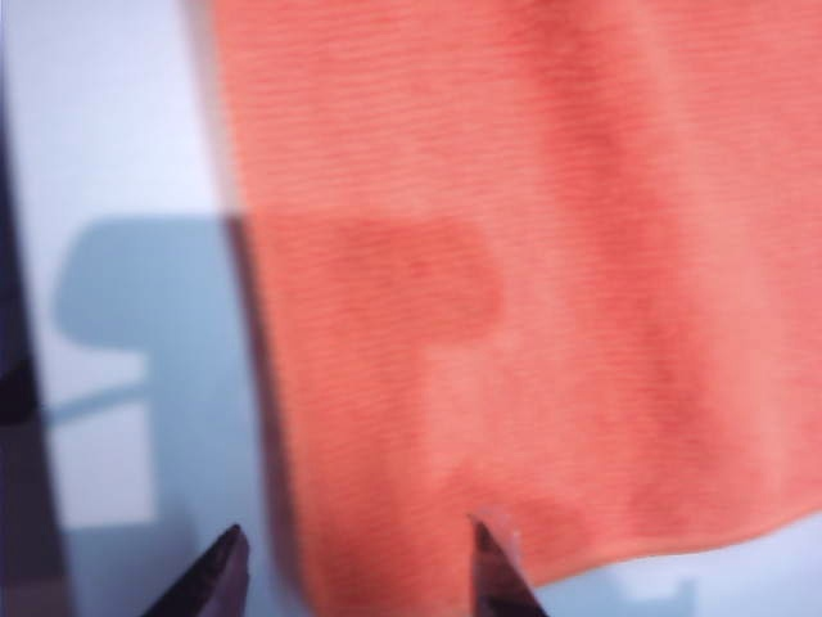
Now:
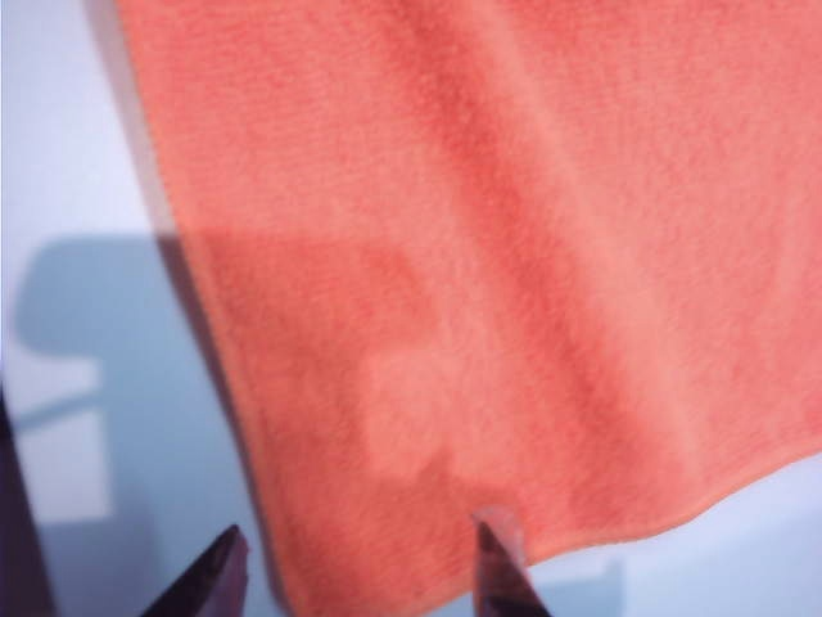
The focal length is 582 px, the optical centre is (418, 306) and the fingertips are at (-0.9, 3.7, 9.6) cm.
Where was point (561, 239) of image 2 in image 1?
[662, 202]
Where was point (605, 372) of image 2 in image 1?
[690, 361]
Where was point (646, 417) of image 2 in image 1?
[730, 416]
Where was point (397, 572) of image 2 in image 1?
[430, 576]
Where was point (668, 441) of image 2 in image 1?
[753, 446]
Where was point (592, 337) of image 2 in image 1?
[680, 319]
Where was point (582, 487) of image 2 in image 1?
[645, 491]
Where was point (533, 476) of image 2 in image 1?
[591, 476]
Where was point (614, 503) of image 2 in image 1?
[680, 510]
